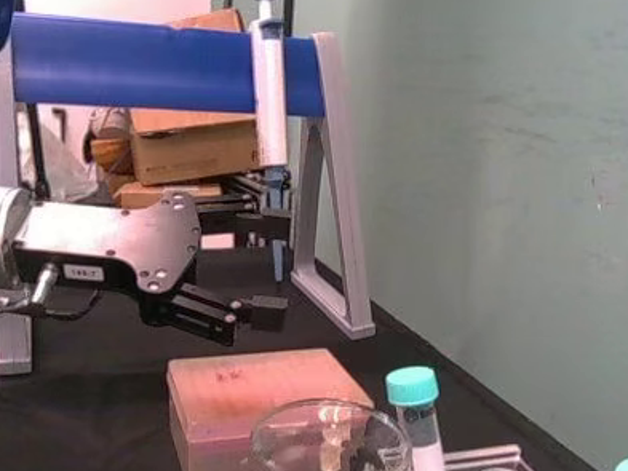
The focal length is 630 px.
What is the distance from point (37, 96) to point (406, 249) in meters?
0.938

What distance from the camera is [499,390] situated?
1064 mm

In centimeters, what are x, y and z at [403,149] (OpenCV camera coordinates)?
(18.0, -17.3, 131.6)

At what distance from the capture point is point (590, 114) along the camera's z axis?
2.903ft

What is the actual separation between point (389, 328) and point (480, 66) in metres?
0.622

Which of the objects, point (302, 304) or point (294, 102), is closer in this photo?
point (294, 102)

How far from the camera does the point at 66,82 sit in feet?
1.590

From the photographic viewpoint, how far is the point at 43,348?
0.517m

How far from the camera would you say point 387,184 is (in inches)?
54.12

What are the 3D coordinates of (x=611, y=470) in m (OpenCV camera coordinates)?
(0.406, 0.322, 0.857)

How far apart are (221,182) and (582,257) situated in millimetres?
1243

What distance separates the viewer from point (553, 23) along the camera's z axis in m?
0.939

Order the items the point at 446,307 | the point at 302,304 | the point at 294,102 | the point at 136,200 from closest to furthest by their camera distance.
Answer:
1. the point at 294,102
2. the point at 302,304
3. the point at 446,307
4. the point at 136,200

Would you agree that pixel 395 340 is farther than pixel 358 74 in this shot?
No

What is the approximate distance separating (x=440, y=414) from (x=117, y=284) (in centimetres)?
27.8

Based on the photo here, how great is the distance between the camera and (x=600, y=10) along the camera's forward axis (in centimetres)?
86.8

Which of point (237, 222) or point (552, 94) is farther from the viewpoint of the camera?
point (552, 94)

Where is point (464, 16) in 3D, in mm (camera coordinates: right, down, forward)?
(252, -369, 1121)

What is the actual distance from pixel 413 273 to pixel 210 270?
2.122ft

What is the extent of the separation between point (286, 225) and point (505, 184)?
0.740 meters

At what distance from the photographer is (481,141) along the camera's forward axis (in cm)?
108.9

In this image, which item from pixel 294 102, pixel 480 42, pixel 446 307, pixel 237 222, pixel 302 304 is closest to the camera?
pixel 237 222

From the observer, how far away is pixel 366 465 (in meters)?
0.177
